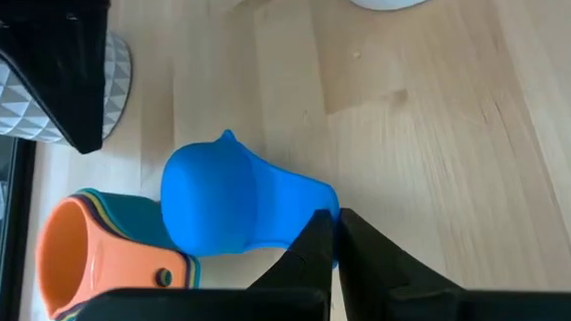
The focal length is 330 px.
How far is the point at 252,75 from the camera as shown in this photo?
23.6cm

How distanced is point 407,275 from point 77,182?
390 mm

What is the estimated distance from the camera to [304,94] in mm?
205

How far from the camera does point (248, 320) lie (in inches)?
1.42

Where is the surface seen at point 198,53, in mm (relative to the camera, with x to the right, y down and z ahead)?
(-73, -90, 278)

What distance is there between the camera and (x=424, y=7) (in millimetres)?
169

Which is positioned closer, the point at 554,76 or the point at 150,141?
the point at 554,76

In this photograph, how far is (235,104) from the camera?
0.790ft

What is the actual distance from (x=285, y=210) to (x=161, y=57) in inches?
9.70

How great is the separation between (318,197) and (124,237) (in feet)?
0.43

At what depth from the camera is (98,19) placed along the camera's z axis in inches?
6.40

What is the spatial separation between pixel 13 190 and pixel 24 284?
11.8cm

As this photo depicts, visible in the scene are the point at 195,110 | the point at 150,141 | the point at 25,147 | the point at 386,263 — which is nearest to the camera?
the point at 386,263

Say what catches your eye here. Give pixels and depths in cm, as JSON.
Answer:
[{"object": "blue measuring cup", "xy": [230, 196], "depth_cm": 13.3}]

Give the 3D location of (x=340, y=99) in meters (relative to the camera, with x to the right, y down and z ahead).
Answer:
(0.032, -0.035, 0.189)

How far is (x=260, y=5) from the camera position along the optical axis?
244 mm

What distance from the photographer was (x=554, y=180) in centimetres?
12.4

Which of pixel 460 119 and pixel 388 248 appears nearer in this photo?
pixel 388 248
